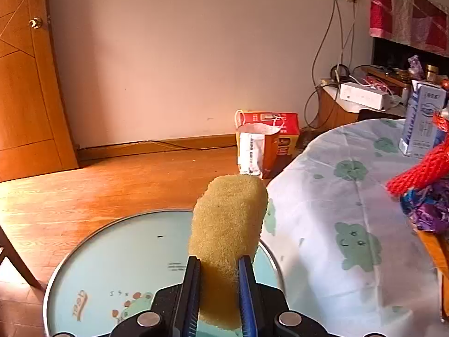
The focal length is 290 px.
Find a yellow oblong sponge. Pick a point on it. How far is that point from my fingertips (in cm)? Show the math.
Where the fingertips would meet: pixel (217, 269), depth ≈ 13.1 cm
Yellow oblong sponge: pixel (229, 213), depth ≈ 13.0 cm
Forward = object depth - fingertip depth = 13.0 - 13.1 = -0.1 cm
Right of the fingertips ≈ 0.5 cm
Down from the fingertips ≈ -2.6 cm
Straight-line distance = sqrt(forward^2 + right^2 + down^2) = sqrt((-0.1)^2 + 0.5^2 + (-2.6)^2) = 2.6 cm
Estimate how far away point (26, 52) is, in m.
1.219
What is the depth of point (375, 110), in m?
1.239
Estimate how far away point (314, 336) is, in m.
0.068
